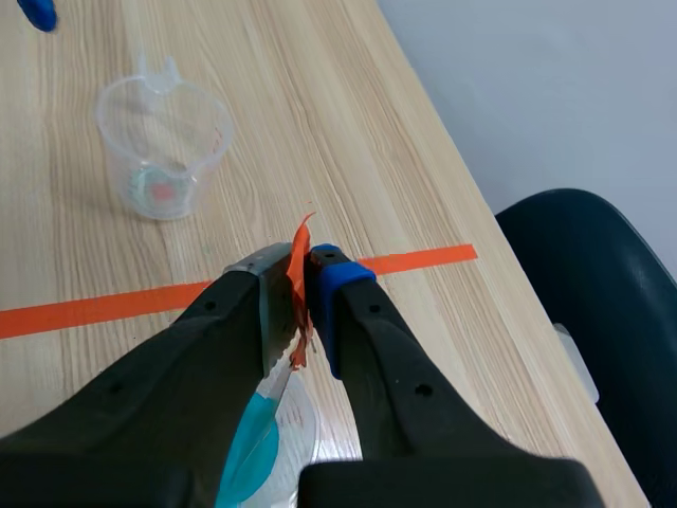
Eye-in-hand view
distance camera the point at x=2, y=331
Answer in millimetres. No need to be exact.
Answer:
275 millimeters
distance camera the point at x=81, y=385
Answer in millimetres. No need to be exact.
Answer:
279 millimeters
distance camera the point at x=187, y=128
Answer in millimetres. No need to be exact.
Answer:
416 millimeters
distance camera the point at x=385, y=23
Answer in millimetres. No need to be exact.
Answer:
665 millimeters
